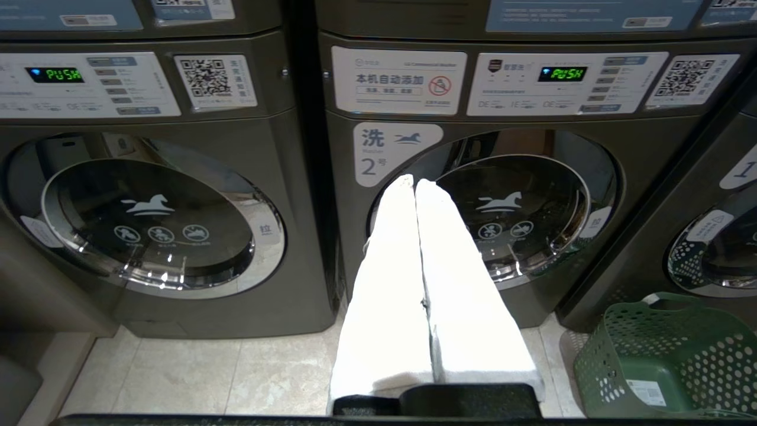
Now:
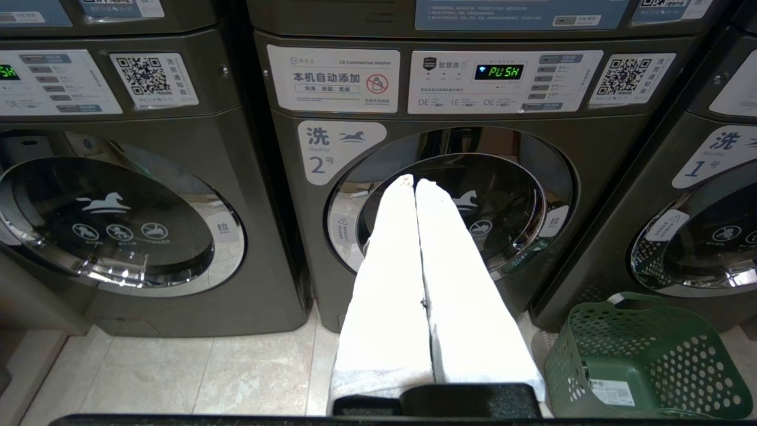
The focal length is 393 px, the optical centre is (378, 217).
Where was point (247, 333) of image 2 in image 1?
[276, 334]
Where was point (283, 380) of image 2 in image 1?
[314, 382]
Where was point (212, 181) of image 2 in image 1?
[259, 183]
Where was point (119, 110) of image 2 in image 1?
[178, 112]
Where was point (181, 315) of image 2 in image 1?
[212, 316]
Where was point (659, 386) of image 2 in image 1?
[691, 386]
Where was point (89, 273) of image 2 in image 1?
[128, 277]
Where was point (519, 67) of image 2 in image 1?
[583, 69]
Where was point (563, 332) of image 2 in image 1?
[598, 333]
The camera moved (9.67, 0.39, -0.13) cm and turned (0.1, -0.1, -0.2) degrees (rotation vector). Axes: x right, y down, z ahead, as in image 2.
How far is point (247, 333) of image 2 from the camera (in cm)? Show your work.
In image 1: (276, 334)
Lens distortion: small
With the camera's turn undone = (276, 334) rotated by (-0.1, 0.1, 0.2) degrees = (276, 334)
Parallax in x = 276 - 247 = 29 px
Pixels from centre = 276 - 378 = -102 px
Depth = (focal length × move right - pixels from centre × move ahead) / parallax = (393 × 9.67 - (-102) × (-0.13)) / 29 = (3800.31 - 13.26) / 29 = 3787.05 / 29 = 130.6 cm
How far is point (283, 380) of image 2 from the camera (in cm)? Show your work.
In image 1: (314, 382)
Lens distortion: small
With the camera's turn undone = (314, 382) rotated by (-0.1, 0.1, 0.2) degrees = (314, 383)
Parallax in x = 314 - 283 = 31 px
Pixels from centre = 314 - 378 = -64 px
Depth = (focal length × move right - pixels from centre × move ahead) / parallax = (393 × 9.67 - (-64) × (-0.13)) / 31 = (3800.31 - 8.32) / 31 = 3791.99 / 31 = 122.3 cm
